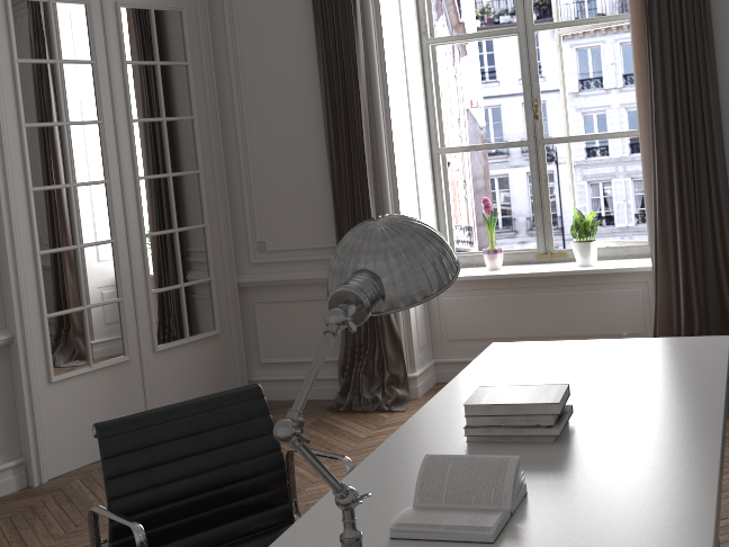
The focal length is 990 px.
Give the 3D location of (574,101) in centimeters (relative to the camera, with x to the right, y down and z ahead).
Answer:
(194, -159, 902)

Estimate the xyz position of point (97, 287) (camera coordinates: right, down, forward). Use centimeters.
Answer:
(-146, 7, 562)

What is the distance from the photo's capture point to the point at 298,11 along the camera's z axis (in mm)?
6099

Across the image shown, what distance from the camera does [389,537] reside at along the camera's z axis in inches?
83.4

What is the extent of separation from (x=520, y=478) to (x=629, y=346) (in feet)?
4.95

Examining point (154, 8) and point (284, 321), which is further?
point (284, 321)

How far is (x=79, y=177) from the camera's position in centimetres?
552

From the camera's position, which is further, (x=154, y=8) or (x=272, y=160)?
(x=272, y=160)

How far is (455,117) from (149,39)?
4035 mm

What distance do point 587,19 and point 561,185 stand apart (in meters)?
3.21

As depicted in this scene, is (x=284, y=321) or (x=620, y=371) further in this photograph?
(x=284, y=321)

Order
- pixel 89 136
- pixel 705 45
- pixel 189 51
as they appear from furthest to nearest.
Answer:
pixel 189 51 > pixel 89 136 > pixel 705 45

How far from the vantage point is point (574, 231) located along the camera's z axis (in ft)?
20.0

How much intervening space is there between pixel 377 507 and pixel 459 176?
7286 mm

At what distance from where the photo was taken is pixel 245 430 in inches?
111

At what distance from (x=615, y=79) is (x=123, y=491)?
23.8 ft

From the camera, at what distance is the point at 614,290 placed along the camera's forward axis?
600 cm

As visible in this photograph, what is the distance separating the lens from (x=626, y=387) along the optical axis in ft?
9.97

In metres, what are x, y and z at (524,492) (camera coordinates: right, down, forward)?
(0.36, 0.49, 2.25)

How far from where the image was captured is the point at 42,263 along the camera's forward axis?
5.35 m

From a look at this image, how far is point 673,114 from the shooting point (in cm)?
529

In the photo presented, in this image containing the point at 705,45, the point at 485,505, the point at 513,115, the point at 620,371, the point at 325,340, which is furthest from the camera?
the point at 513,115

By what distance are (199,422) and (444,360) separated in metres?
3.82
